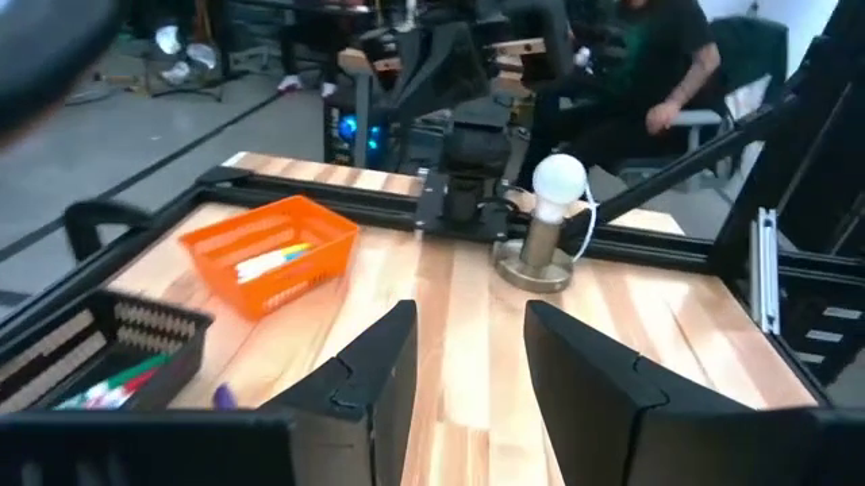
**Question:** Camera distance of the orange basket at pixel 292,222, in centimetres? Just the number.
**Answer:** 53.9

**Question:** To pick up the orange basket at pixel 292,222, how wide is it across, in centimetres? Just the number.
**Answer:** 15.4

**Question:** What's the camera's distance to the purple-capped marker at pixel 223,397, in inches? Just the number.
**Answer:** 13.3

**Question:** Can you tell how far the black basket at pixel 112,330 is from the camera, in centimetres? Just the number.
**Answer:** 37.0

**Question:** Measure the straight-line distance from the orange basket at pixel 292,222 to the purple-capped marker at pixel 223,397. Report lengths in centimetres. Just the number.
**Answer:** 25.0

